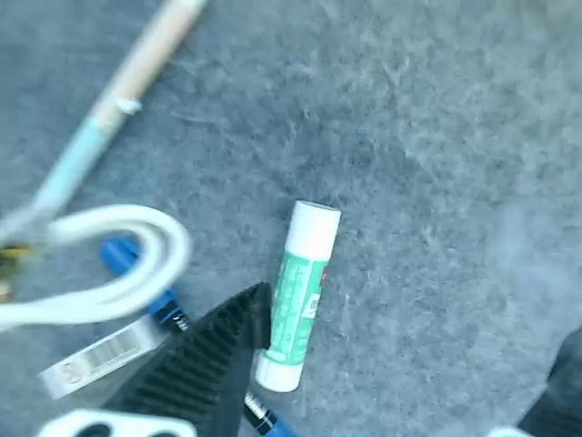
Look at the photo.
Find the depth of the glue stick at [300, 295]. Report lengths in cm. 17.2 centimeters
Looking at this photo, what's the depth of the blue pen cap at [123, 256]? Report lengths in cm. 19.6 centimeters
How far is the glue stick at [300, 295] to the spot at pixel [101, 37]? Report lengths in cm. 15.3 centimeters
Looking at this photo, is the spot at pixel [504, 71] farther from the camera than the spot at pixel [183, 399]? (Y/N) Y
depth check: the spot at pixel [101, 37] beyond the spot at pixel [119, 419]? (Y/N) Y
